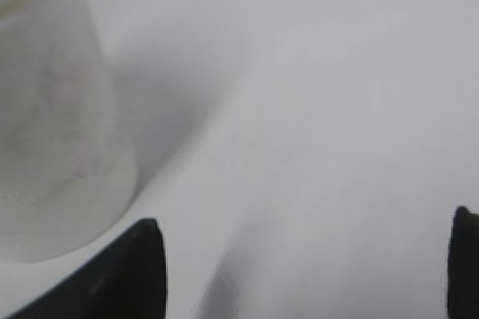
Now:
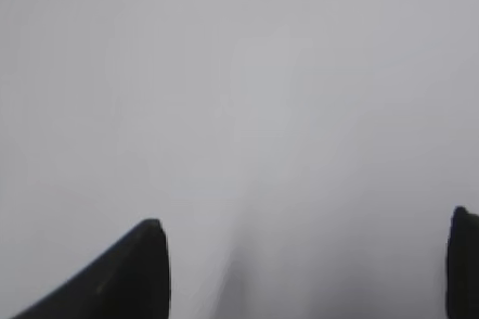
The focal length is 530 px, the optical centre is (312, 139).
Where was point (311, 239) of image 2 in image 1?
out of view
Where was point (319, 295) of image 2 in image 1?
out of view
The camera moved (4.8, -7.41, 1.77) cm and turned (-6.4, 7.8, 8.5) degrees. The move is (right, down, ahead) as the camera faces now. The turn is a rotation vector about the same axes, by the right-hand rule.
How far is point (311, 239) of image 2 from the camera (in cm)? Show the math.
Same point in image 1: out of view, so can't triangulate
Depth by eye ≈ 18.3 cm
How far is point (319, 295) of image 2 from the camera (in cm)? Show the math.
Same point in image 1: out of view, so can't triangulate
Depth by eye ≈ 17.1 cm
